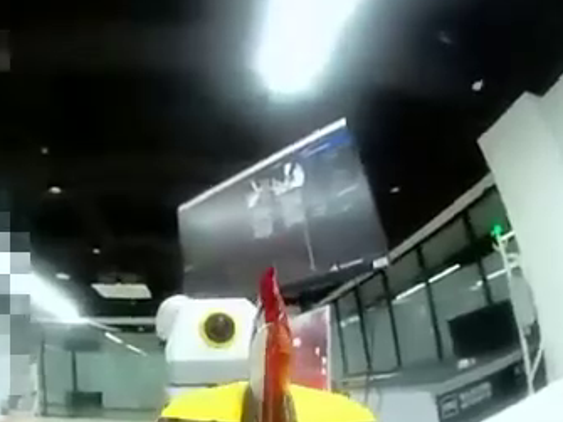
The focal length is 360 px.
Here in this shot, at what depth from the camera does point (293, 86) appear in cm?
219.5

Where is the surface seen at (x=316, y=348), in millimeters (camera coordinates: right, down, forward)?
(74, 283, 690)

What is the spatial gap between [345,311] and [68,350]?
437.9cm

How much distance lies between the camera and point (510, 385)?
1915 mm

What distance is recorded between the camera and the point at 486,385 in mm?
1892

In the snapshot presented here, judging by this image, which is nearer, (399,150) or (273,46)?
(273,46)

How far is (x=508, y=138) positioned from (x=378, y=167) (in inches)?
45.89

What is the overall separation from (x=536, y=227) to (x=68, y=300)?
5.87m

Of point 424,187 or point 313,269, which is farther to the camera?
point 424,187

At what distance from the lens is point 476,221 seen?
3.47 m

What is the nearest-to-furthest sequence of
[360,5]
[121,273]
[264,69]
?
[360,5] → [264,69] → [121,273]

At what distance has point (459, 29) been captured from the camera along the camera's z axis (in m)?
1.82

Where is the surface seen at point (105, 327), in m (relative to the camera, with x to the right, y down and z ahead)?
(-2.643, 1.743, 4.672)

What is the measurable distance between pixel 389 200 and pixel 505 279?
149.1 centimetres

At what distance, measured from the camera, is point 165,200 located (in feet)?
10.13

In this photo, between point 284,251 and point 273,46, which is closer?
point 284,251

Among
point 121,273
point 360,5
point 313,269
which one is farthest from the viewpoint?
point 121,273

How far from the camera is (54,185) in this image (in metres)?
2.68

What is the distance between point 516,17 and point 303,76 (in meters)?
1.53

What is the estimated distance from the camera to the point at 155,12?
1643mm

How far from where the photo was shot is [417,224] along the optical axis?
13.135ft

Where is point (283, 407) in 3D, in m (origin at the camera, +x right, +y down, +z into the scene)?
(0.001, 0.056, 0.090)

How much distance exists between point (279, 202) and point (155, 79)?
1.65 meters
